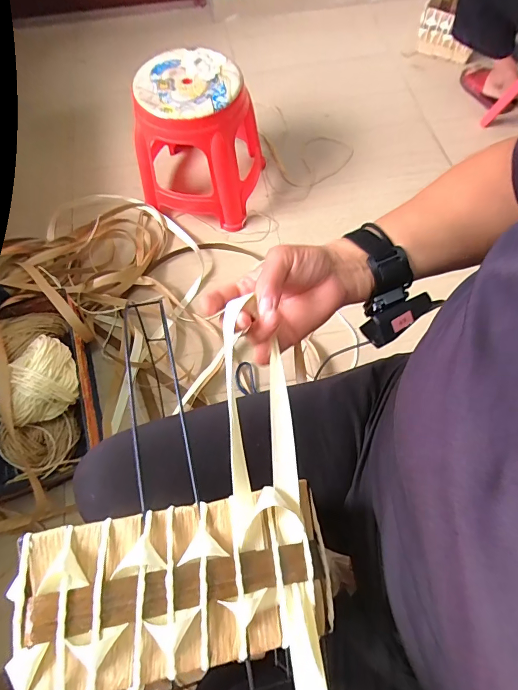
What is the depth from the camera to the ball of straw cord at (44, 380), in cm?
72.7
